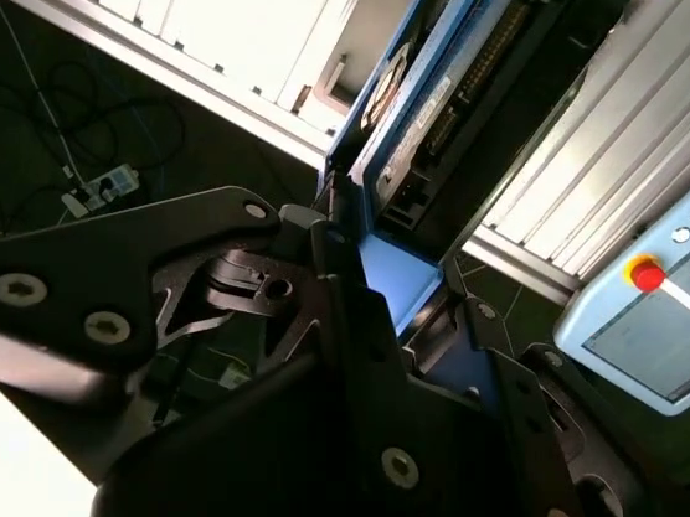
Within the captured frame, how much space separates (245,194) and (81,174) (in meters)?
1.477

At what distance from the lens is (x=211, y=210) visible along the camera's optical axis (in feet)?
0.335

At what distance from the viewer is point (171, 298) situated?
9.5 cm

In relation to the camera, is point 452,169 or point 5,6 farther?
point 5,6

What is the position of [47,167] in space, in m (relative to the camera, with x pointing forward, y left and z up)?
(1.375, 0.839, 0.256)

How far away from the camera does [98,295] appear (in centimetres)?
7.1

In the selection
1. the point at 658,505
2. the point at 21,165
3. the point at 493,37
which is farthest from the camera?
the point at 21,165

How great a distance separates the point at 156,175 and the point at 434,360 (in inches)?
55.11

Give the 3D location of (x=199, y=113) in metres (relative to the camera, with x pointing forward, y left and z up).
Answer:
(1.302, 0.387, 0.386)

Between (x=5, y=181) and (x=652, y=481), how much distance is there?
1.679 meters

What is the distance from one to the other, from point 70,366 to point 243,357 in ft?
5.423

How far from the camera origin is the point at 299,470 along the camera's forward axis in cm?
6.6

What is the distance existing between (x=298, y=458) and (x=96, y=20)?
19.41 inches

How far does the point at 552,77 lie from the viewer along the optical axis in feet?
0.368

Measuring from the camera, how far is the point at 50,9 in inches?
17.06

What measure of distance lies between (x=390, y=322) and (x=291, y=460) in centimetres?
3.5

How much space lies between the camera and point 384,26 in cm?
42.5

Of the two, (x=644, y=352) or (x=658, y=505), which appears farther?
(x=644, y=352)

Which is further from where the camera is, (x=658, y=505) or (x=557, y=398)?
(x=557, y=398)

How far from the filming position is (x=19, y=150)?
1.355 metres

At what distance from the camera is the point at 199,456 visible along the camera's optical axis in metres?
0.061

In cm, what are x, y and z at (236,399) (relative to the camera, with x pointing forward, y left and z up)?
(7.1, 1.6, -2.1)

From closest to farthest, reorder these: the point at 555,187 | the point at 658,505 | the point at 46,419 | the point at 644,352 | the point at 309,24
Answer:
the point at 46,419
the point at 658,505
the point at 309,24
the point at 555,187
the point at 644,352
